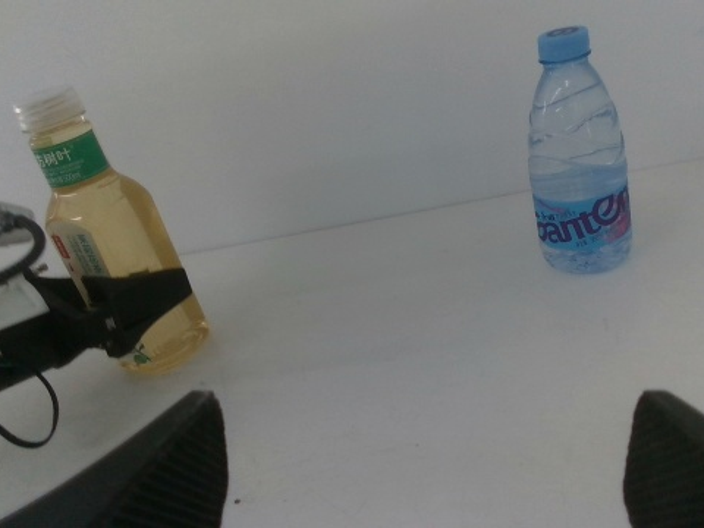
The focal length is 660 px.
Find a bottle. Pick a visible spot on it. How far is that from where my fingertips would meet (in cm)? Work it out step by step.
Where the fingertips would meet: at (423, 446), depth ≈ 11.9 cm
Bottle: at (575, 137), depth ≈ 42.8 cm
Ahead = object depth - fingertip depth = 42.8 - 11.9 = 30.9 cm
Right of the fingertips ≈ 11.7 cm
Down from the fingertips ≈ -11.6 cm
Straight-line distance = √(ahead² + right² + down²) = √(30.9² + 11.7² + (-11.6)²) = 35.0 cm
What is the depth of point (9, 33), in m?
0.580
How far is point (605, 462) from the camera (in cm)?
31.6
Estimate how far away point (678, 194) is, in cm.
54.0
